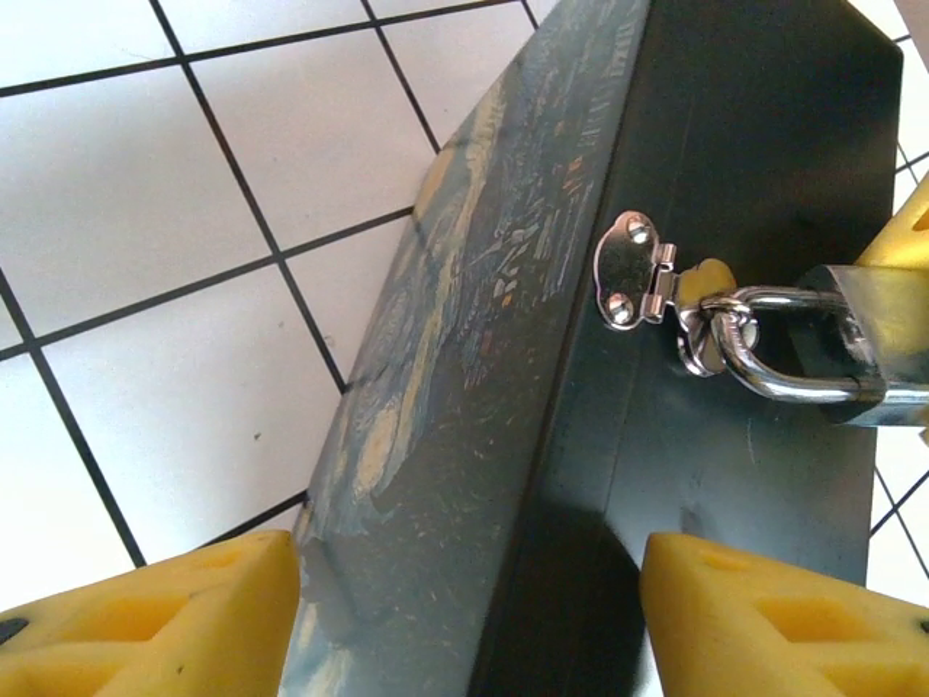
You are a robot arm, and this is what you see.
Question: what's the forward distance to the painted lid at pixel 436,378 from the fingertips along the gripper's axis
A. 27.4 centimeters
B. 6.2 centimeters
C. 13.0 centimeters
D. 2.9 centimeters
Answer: B

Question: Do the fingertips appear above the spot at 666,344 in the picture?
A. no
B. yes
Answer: A

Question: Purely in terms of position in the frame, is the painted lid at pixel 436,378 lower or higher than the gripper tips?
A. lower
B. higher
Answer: B

